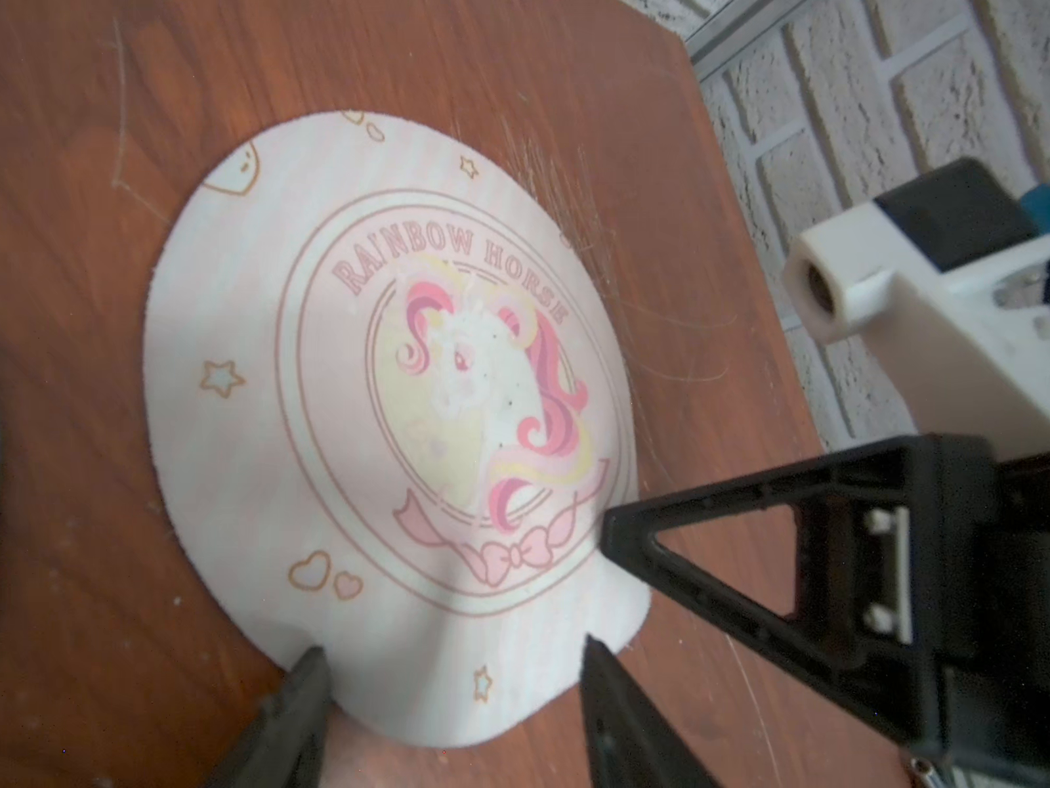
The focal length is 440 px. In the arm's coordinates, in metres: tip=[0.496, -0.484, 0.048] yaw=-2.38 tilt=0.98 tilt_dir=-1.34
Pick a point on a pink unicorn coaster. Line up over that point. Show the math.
Pink unicorn coaster: at (388, 400)
Where the gripper would land: (404, 638)
Offset right in the image ≈ -0.009 m
Offset up in the image ≈ 0.057 m
Image right, in the arm's axes = (cos(yaw), sin(yaw)) = (cos(-2.38), sin(-2.38)) = (-0.724, -0.690)
Image up, in the arm's axes = (-sin(yaw), cos(yaw)) = (0.690, -0.724)
Move = offset right * image right + offset up * image up = -0.009 * (-0.724, -0.690) + 0.057 * (0.690, -0.724) = (0.046, -0.035) m
Goal = tip + move = (0.496, -0.484) + (0.046, -0.035) = (0.542, -0.519) m
Length of the move = sqrt(0.046^2 + (-0.035)^2) = 0.058 m
Lined up already (within 0.02 m)? 0.058 >= 0.02, so no
